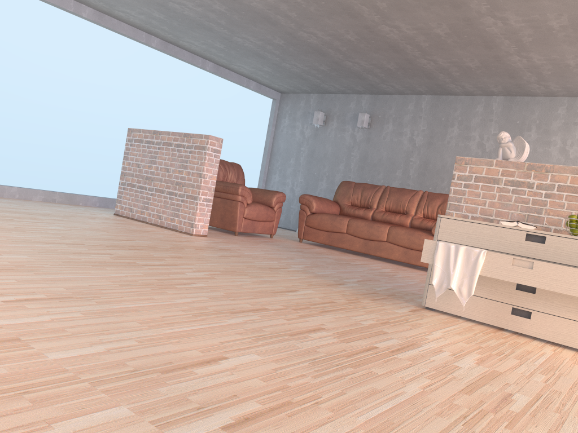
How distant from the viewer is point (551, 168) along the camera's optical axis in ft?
10.6

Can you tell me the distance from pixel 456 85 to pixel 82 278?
592cm

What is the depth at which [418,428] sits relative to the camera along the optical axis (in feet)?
4.38

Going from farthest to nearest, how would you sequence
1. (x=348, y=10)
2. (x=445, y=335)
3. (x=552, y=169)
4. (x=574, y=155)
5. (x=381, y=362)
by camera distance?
1. (x=574, y=155)
2. (x=348, y=10)
3. (x=552, y=169)
4. (x=445, y=335)
5. (x=381, y=362)

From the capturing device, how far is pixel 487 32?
192 inches

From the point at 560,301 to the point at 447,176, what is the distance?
4798 mm

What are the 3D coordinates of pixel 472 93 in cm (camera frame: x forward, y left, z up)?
(712, -260, 175)

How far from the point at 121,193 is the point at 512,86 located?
510 cm

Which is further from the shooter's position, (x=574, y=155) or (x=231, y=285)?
(x=574, y=155)

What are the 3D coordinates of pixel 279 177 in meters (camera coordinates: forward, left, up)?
(9.22, 0.18, 0.71)

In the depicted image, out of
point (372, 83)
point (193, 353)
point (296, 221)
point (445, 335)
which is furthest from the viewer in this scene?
point (296, 221)

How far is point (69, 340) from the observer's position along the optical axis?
1535 millimetres

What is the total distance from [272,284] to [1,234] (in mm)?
1782

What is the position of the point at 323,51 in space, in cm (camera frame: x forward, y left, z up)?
(636, -43, 210)

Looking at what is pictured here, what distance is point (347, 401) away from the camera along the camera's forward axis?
1434mm

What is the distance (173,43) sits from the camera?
7.18 meters

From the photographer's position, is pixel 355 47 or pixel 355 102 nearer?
pixel 355 47

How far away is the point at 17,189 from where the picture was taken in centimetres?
588

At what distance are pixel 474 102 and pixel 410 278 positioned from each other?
12.0ft

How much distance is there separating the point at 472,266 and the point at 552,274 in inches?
15.9

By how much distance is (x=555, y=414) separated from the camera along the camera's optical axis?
1.63 meters

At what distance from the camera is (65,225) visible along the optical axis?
4.23 meters
